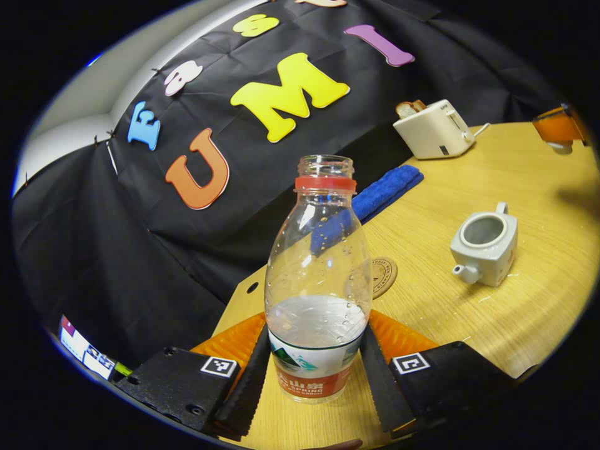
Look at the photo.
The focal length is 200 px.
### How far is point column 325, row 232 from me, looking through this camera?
8.7 cm.

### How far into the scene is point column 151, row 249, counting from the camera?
Its depth is about 62.3 cm.

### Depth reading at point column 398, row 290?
That's 22.4 cm.

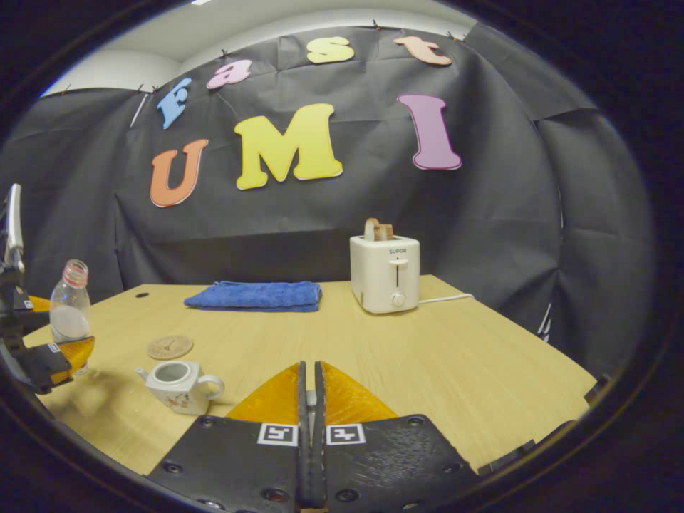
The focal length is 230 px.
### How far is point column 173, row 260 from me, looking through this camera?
77.2 cm.

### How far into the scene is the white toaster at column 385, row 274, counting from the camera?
Its depth is about 47.6 cm.

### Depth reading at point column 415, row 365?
That's 29.3 cm.

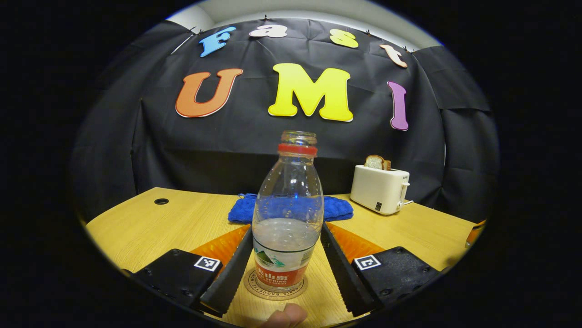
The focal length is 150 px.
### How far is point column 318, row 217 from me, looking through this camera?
10.8 cm.

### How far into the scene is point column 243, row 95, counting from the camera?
Its depth is about 47.3 cm.

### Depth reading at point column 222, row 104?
That's 46.0 cm.

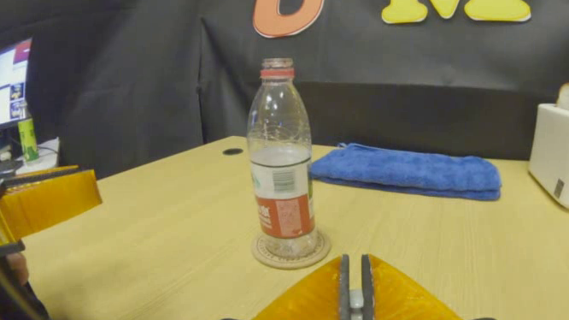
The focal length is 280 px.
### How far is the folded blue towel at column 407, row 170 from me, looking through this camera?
42.2 cm.

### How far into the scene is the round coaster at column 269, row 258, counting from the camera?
Its depth is about 28.1 cm.

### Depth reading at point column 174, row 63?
That's 94.4 cm.

